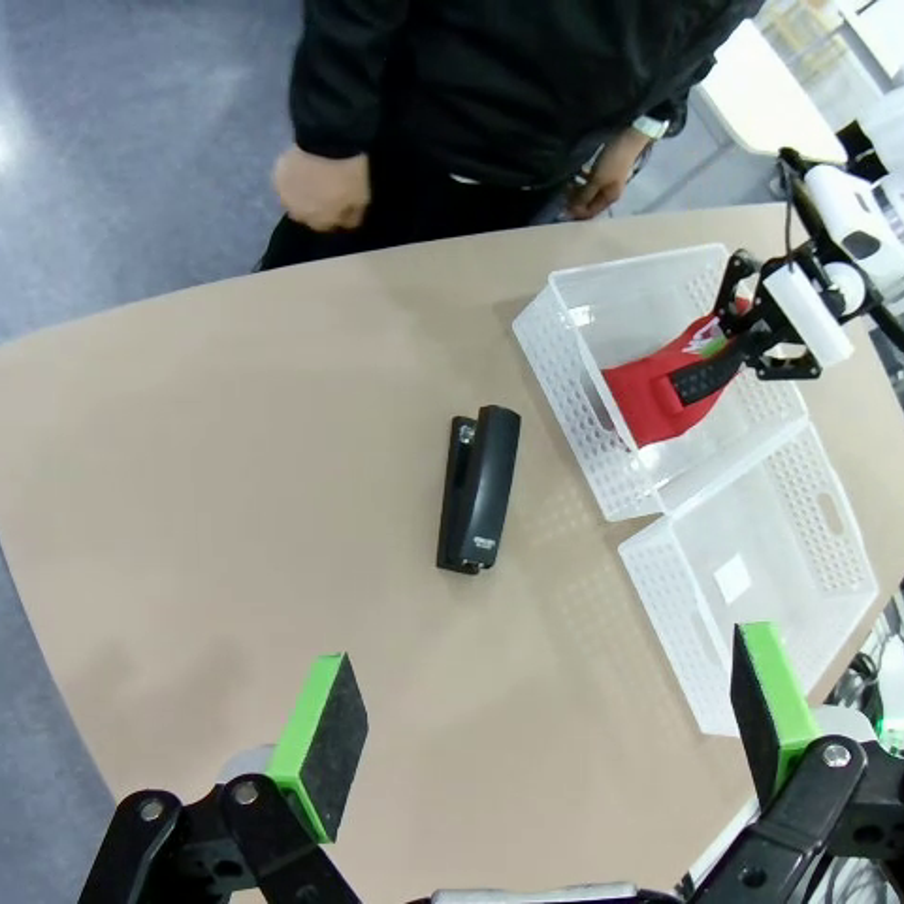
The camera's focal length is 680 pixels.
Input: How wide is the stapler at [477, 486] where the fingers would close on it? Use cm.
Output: Around 4.7 cm
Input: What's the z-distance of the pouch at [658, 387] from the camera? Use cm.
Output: Around 51.8 cm
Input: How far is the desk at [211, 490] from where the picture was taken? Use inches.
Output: Around 16.1 in
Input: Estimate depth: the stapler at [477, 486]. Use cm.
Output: Around 46.2 cm
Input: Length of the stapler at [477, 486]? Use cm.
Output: Around 11.7 cm
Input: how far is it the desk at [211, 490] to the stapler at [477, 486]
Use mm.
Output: Around 176 mm
